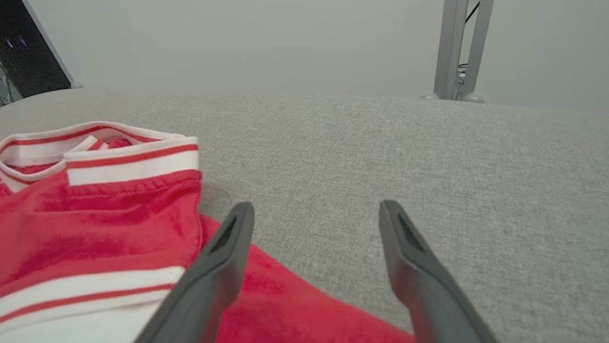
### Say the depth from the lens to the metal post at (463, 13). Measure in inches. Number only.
18.4

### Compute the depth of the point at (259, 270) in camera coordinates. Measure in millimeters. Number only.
125

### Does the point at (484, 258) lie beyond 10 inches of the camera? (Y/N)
N.

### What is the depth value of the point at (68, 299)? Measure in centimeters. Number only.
10.0

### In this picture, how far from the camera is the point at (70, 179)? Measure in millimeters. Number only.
142

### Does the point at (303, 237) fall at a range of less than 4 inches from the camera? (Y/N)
N.

